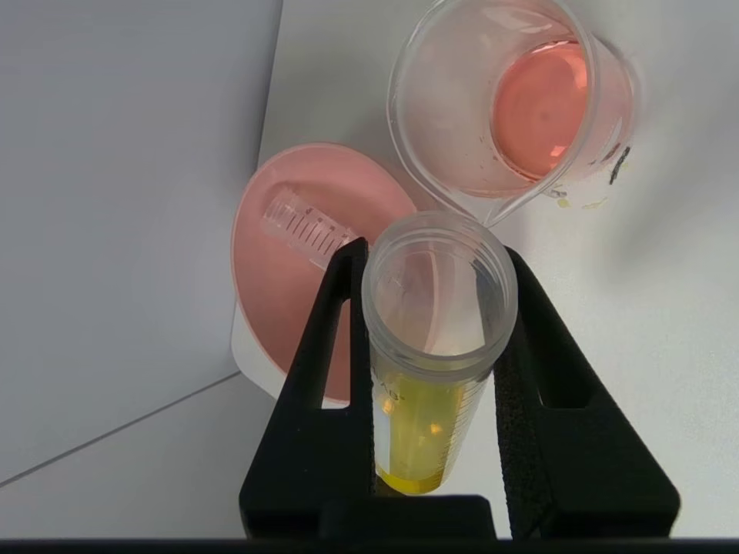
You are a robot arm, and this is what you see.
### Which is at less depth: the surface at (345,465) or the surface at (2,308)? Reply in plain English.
The surface at (345,465) is in front.

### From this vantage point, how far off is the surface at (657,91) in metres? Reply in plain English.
That's 0.237 m.

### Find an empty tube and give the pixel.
(306,228)

